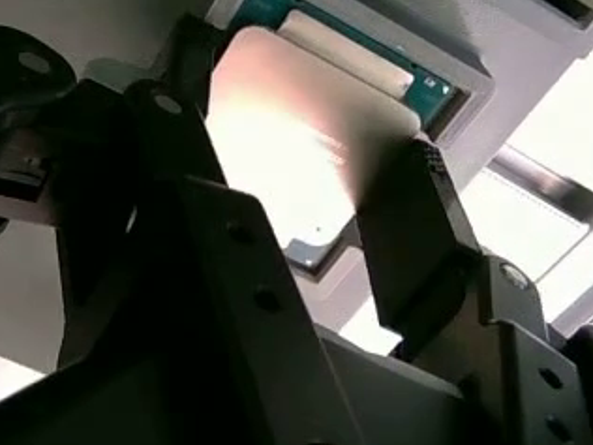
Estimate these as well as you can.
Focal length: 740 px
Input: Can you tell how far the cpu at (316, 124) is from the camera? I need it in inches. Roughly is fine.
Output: 6 inches
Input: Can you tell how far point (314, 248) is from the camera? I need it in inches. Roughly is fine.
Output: 7 inches
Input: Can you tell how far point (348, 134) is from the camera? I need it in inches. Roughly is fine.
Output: 6 inches
